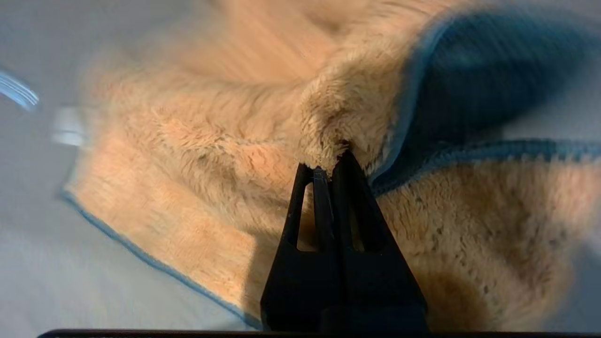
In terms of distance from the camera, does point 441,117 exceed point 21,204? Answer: no
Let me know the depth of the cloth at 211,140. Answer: 0.133 m
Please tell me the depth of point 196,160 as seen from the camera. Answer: 0.133 m
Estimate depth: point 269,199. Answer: 0.128 m
